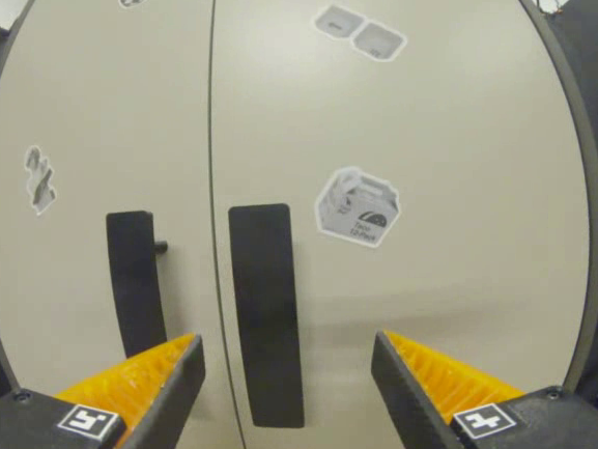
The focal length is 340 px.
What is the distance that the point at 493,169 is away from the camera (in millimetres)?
178

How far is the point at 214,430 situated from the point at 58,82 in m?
0.340

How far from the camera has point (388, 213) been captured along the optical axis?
18.5 centimetres

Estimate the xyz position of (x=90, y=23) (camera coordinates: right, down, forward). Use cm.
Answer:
(-18.8, -20.6, 20.3)

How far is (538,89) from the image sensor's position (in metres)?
0.173

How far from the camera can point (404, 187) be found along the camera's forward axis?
0.603 ft

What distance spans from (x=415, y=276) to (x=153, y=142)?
0.189m

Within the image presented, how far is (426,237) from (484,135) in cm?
8.4

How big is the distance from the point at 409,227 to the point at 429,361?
91 millimetres

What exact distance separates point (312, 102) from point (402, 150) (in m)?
0.064

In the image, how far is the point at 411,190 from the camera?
18.4 centimetres

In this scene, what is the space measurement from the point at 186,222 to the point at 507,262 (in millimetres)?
202

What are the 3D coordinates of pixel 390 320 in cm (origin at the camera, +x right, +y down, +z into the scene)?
(5.4, 6.5, 18.4)

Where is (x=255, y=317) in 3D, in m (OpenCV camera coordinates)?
(-0.022, 0.054, 0.160)

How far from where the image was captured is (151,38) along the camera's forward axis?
0.199m

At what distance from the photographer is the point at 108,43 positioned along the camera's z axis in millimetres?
201

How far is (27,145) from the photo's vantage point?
203 millimetres

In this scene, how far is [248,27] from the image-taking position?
0.194m
